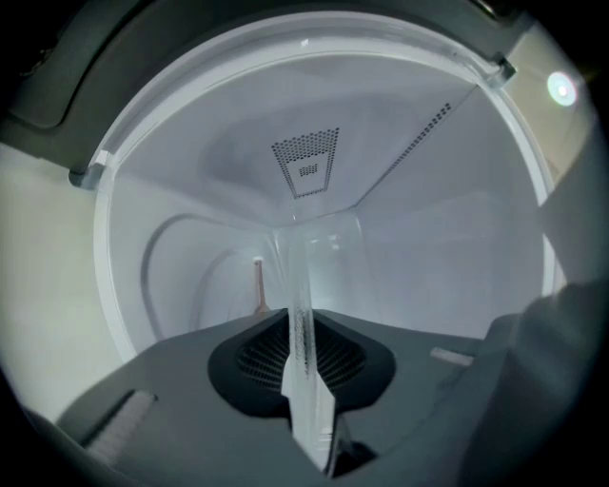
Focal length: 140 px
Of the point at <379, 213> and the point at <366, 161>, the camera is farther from the point at <379, 213>.
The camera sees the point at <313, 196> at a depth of 219 mm.
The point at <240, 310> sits 126 mm from the camera.
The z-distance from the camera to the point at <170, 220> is 65 mm.
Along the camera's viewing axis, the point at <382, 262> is 213 mm out.
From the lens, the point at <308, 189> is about 194 mm away.
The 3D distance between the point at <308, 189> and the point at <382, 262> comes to 162 mm.
